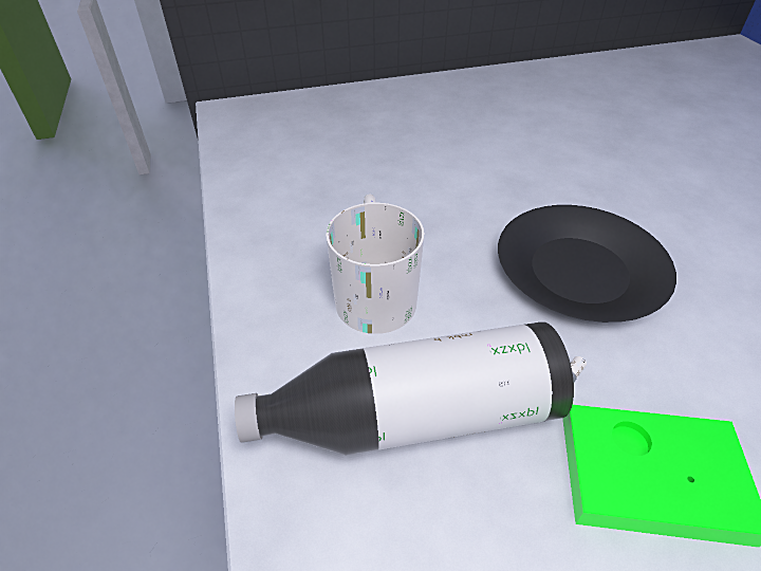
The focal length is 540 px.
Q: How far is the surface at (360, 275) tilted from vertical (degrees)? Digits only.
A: 1
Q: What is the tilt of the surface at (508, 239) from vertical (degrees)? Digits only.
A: 66
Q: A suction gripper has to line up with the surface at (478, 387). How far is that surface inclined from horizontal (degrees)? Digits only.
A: 39
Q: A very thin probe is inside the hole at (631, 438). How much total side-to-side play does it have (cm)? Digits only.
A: 2.5
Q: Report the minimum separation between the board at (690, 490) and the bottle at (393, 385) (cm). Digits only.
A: 0.5
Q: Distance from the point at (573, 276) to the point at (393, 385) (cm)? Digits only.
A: 23.6
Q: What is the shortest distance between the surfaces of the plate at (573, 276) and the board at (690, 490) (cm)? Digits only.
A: 7.9
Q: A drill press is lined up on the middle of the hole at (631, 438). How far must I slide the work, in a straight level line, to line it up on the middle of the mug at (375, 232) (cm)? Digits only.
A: 22.1
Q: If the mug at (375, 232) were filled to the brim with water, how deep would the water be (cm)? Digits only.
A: 7.7
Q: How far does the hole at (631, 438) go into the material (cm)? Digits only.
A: 0.7
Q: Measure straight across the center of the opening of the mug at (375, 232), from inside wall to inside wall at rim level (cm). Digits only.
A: 7.2
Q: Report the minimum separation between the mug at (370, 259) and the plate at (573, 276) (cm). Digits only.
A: 7.7
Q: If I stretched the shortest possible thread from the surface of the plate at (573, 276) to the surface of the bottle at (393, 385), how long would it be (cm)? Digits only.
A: 4.6
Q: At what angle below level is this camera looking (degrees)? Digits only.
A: 46
